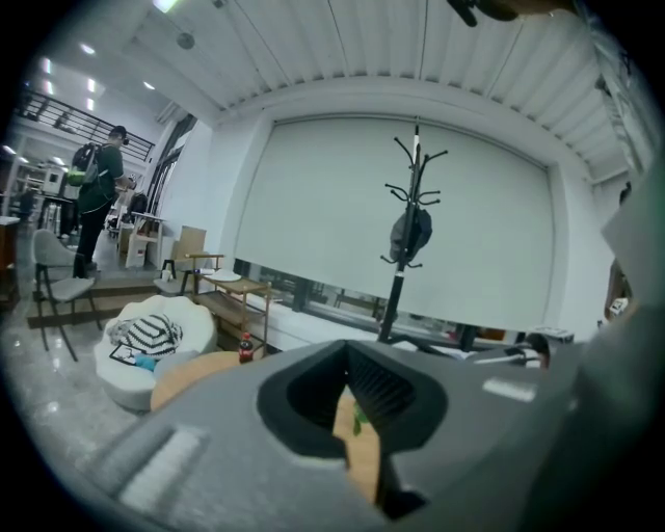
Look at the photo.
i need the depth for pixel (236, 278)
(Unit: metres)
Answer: 1.084 metres from the camera.
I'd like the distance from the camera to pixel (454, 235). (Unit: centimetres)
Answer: Approximately 113.7 centimetres.
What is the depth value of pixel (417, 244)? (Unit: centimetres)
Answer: Roughly 69.8 centimetres.
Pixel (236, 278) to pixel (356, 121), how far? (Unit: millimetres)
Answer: That's roughly 1935 millimetres.
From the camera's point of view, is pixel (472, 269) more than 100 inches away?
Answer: no
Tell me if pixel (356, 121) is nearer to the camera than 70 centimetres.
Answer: no
